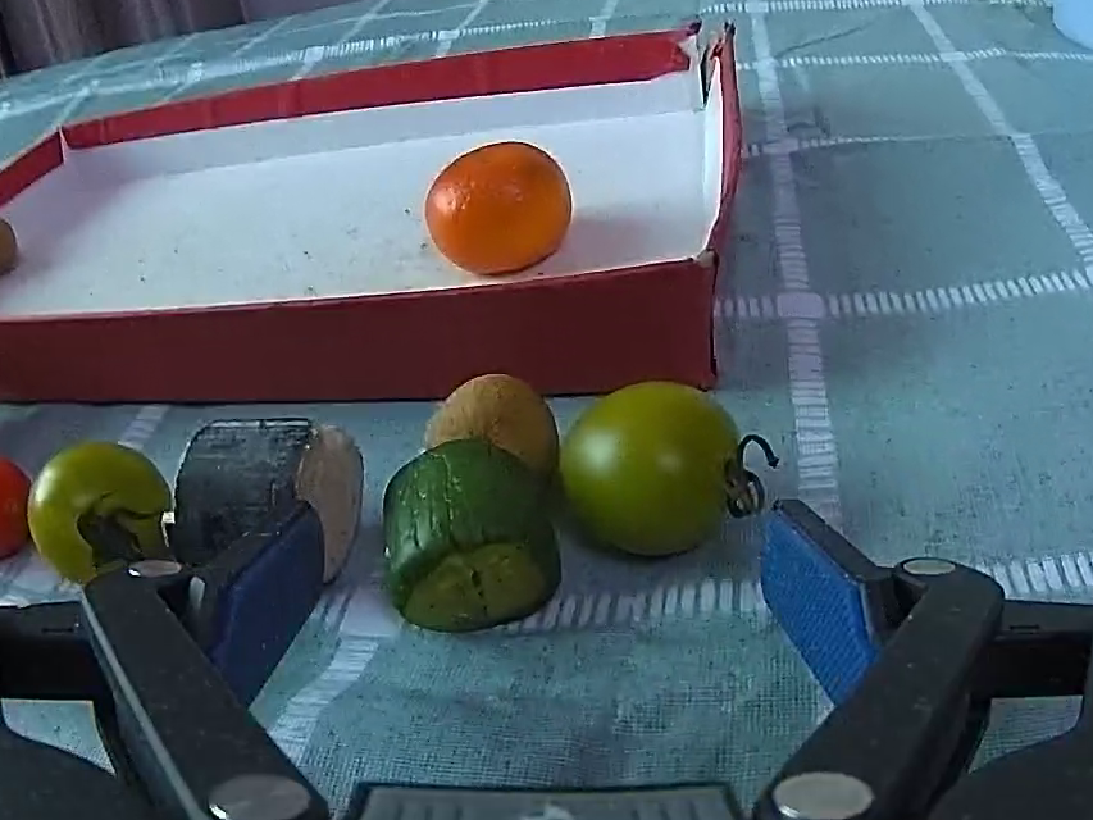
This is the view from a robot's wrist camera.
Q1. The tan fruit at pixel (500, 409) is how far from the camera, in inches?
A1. approximately 7.9 inches

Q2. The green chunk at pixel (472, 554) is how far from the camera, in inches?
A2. approximately 6.5 inches

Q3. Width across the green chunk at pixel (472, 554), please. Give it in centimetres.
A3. approximately 3.1 centimetres

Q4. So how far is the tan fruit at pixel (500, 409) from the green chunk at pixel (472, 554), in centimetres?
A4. approximately 4.0 centimetres

